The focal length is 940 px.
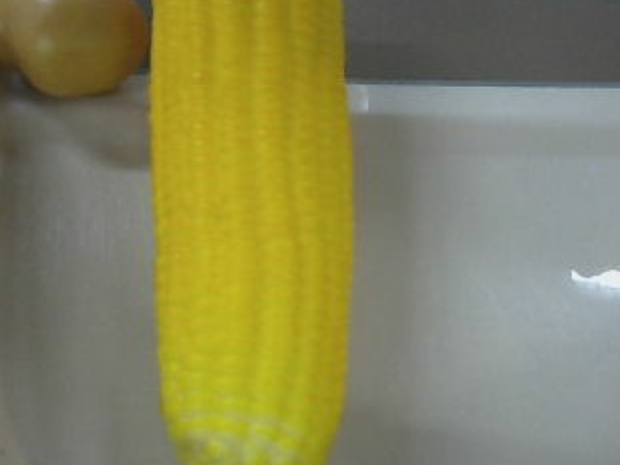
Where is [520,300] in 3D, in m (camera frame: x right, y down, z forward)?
(0.055, 0.018, 0.243)

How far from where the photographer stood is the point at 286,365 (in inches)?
7.98

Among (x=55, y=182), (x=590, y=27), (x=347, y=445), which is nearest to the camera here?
(x=347, y=445)

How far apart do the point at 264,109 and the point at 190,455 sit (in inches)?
3.25

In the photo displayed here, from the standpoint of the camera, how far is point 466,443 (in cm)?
22.1

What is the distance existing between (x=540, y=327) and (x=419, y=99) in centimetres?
8.0

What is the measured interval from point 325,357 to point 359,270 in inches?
1.85

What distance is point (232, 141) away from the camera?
0.732ft

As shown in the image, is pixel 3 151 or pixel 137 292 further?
pixel 3 151

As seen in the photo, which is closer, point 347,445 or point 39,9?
point 347,445

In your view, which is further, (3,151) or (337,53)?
(3,151)

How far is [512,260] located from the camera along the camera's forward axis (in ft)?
0.82

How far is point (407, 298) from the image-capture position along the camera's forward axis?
0.24 metres

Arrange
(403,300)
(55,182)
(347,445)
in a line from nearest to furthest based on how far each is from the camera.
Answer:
(347,445) < (403,300) < (55,182)

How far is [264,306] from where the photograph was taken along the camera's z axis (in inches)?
8.13

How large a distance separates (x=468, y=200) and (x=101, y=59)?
10.9 cm

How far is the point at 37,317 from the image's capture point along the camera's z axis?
0.801 ft

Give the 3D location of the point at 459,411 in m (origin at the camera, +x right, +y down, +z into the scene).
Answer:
(0.036, 0.044, 0.226)

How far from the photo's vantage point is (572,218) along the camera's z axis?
257 millimetres

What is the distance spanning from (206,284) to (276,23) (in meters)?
0.07

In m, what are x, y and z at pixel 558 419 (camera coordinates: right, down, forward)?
(0.060, 0.045, 0.224)

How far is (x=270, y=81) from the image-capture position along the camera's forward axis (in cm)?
22.9

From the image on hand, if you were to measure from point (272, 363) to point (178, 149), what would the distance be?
59 millimetres
